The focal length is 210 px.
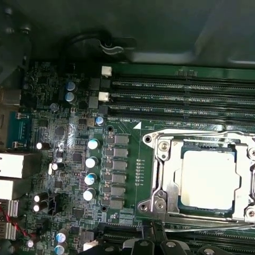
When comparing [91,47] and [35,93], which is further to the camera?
[35,93]

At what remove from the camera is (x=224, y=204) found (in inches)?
6.30

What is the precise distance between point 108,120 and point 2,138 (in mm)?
85

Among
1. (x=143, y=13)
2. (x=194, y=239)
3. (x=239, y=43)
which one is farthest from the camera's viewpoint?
(x=194, y=239)

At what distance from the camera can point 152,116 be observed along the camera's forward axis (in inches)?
6.88

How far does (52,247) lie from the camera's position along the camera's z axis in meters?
0.173

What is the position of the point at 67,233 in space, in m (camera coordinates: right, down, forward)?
(-0.049, 0.087, 0.170)

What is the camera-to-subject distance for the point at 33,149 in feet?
0.586

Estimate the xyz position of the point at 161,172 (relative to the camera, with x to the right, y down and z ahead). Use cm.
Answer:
(2.7, 3.5, 16.7)

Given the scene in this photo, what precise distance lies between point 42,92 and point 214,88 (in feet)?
0.475

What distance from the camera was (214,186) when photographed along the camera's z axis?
0.161 metres

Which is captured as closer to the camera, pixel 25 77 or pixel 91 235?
pixel 91 235

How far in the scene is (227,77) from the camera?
173mm

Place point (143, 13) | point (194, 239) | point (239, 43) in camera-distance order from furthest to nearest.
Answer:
point (194, 239), point (239, 43), point (143, 13)

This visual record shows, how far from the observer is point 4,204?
0.162 meters

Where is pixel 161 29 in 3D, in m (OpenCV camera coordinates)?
(0.021, -0.061, 0.132)

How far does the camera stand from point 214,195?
161 millimetres

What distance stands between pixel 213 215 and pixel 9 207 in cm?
15.9

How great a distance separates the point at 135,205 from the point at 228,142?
0.294 feet

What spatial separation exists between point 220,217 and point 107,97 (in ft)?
0.416

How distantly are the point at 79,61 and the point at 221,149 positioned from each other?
13.7cm

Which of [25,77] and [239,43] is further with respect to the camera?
[25,77]

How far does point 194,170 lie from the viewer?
0.163 metres
